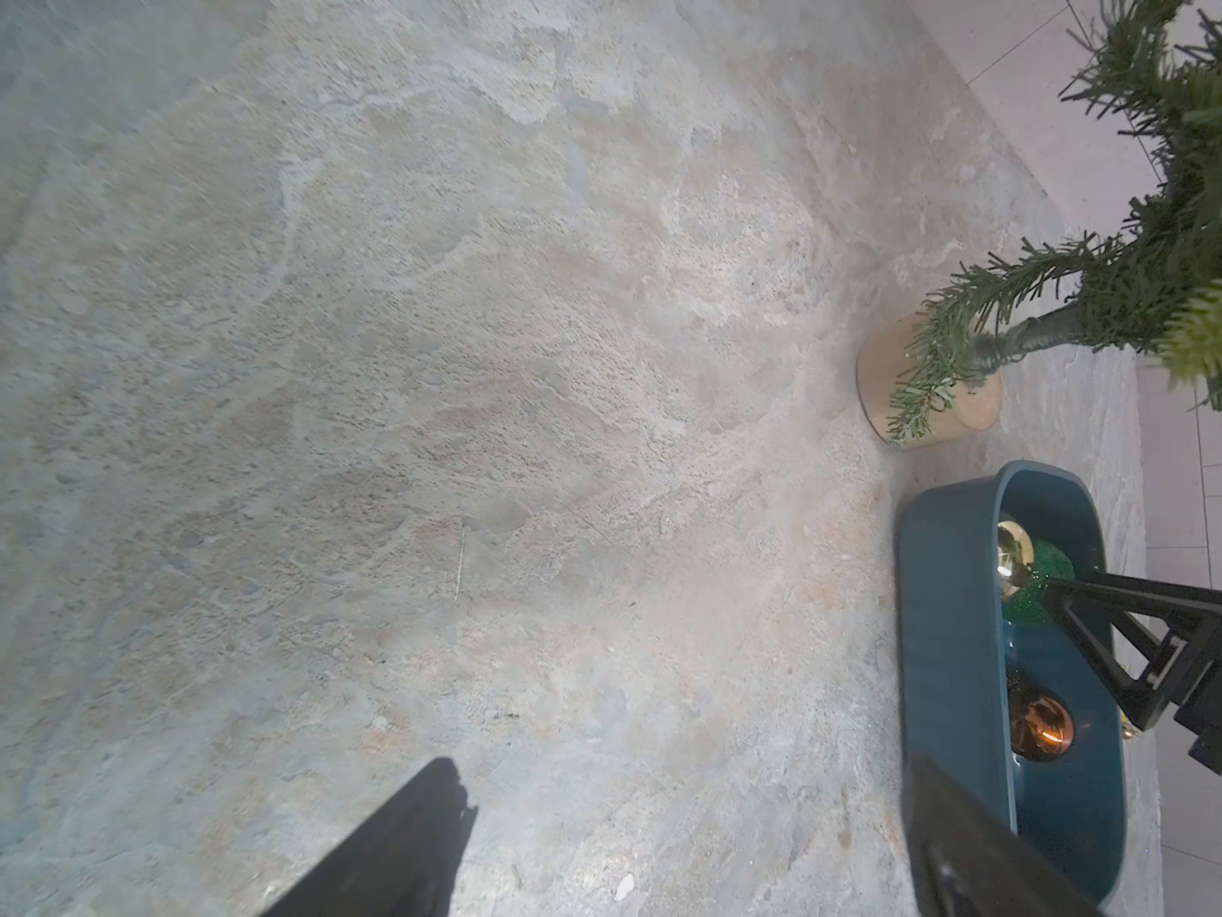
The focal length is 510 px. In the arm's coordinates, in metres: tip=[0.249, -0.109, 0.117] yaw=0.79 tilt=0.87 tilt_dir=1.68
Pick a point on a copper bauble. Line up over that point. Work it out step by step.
Copper bauble: at (1040, 727)
Where the gripper would land: (504, 678)
Offset right in the picture ≈ 0.353 m
Offset up in the picture ≈ -0.063 m
Picture right, in the arm's axes = (cos(yaw), sin(yaw)) = (cos(0.79), sin(0.79)) = (0.704, 0.710)
Picture up, in the arm's axes = (-sin(yaw), cos(yaw)) = (-0.710, 0.704)
Move = offset right × picture right + offset up × picture up = 0.353 × (0.704, 0.710) + (-0.063) × (-0.710, 0.704) = (0.293, 0.206) m
Goal = tip + move = (0.249, -0.109) + (0.293, 0.206) = (0.542, 0.097) m
Length of the move = √(0.293² + 0.206²) = 0.358 m
Already lined up (within 0.02 m)? 0.358 ≥ 0.02, so no
